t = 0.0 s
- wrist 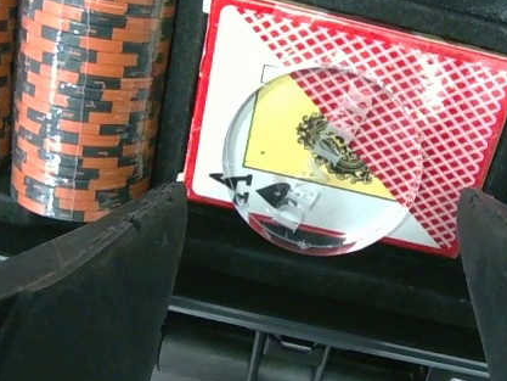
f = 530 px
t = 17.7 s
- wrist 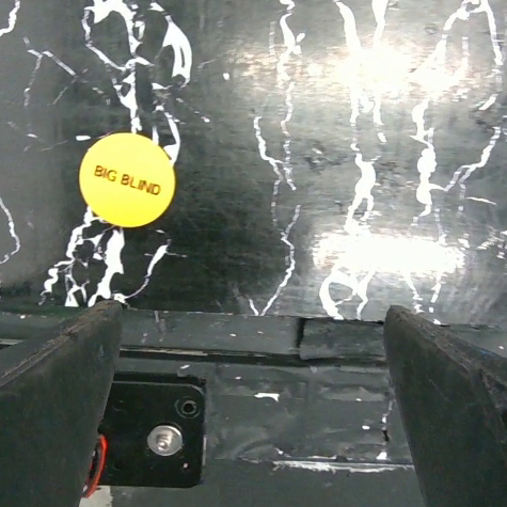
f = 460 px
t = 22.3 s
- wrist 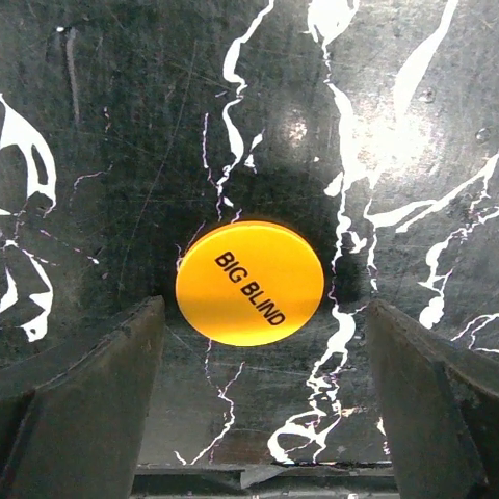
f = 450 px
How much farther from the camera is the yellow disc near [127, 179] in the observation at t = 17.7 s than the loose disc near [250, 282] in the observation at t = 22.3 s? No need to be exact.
94 mm
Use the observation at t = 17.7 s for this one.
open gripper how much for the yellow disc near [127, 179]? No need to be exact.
50 mm
